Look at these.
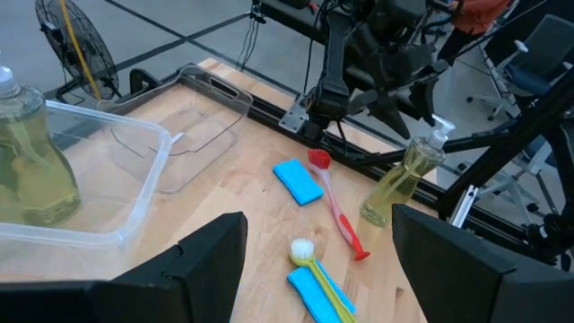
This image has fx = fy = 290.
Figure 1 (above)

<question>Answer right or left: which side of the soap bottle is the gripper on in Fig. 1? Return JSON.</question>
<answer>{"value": "left"}</answer>
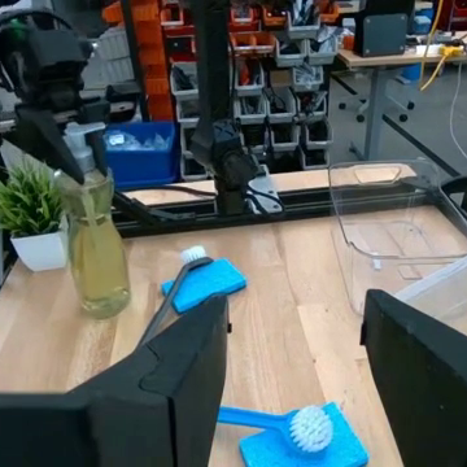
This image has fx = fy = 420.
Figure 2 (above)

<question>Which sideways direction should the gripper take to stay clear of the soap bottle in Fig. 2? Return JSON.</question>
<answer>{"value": "right"}</answer>
